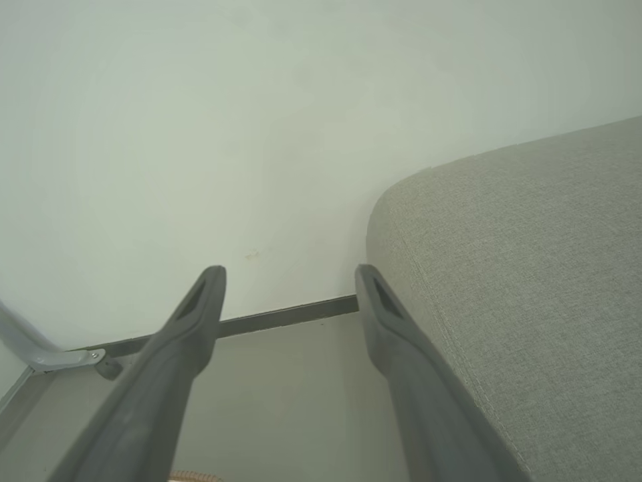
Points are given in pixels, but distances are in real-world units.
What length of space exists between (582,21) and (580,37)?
2.0cm

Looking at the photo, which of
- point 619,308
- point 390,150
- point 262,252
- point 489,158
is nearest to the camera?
point 619,308

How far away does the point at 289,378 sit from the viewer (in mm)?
654

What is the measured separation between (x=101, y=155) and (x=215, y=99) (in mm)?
227

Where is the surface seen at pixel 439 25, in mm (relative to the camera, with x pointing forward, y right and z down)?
(481, 162, -294)

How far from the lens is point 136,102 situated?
20.52 inches

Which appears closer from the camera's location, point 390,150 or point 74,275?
point 390,150

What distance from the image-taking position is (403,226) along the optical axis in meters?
0.404

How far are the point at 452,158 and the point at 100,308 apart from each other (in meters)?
0.806

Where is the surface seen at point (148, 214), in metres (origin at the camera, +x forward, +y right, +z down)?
(0.625, -0.325, -0.050)

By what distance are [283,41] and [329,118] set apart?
124 mm

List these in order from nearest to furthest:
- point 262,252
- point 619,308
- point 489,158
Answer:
point 619,308, point 489,158, point 262,252

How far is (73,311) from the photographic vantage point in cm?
74.8

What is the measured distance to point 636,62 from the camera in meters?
0.500

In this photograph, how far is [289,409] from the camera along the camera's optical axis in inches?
23.44

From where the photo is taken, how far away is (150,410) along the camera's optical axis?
2.42 inches

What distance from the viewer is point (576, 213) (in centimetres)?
30.5

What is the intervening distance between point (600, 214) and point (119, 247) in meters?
0.747

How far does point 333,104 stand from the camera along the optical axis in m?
0.533

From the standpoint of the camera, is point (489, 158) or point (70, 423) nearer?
point (489, 158)

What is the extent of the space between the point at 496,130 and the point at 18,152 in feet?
2.647

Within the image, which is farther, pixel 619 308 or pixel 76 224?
pixel 76 224

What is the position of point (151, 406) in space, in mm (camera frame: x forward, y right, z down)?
(62, -34, 33)
